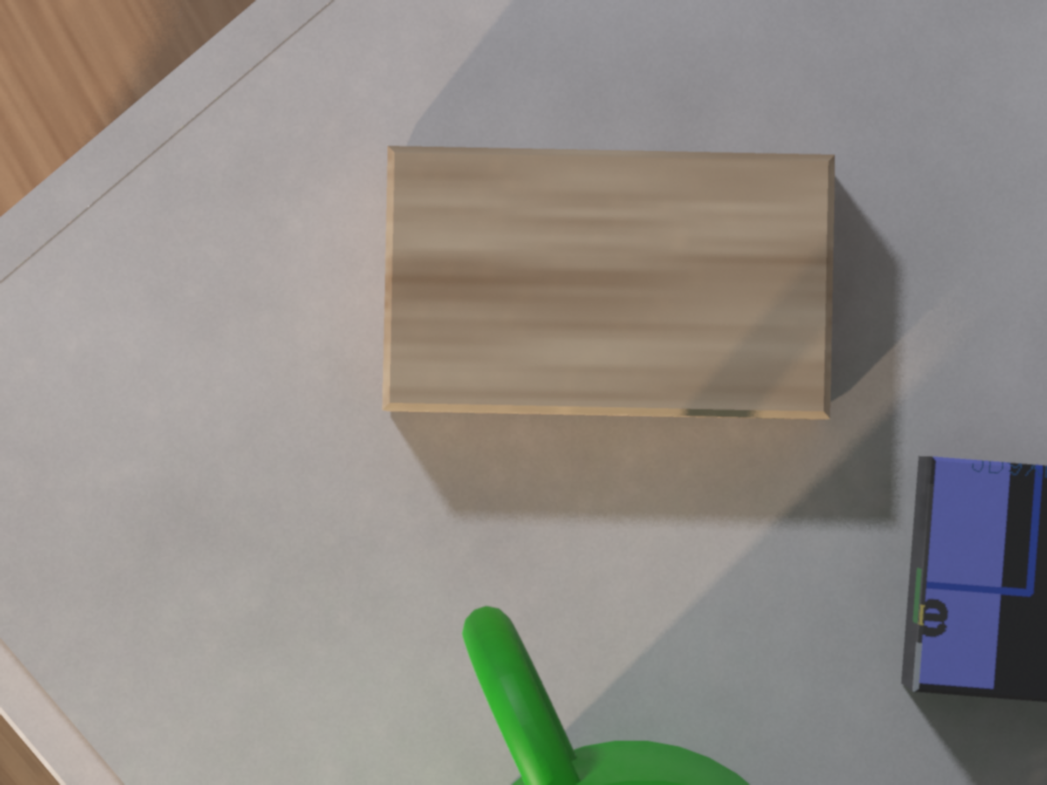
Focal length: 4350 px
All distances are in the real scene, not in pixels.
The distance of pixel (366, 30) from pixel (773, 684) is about 16.1 cm.
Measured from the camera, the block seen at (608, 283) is 88.2 cm away.
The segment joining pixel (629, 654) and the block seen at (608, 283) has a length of 8.2 cm.
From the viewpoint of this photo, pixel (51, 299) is 91.1 cm away.
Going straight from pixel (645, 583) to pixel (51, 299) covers 13.8 cm.
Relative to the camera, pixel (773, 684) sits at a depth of 91.0 cm.
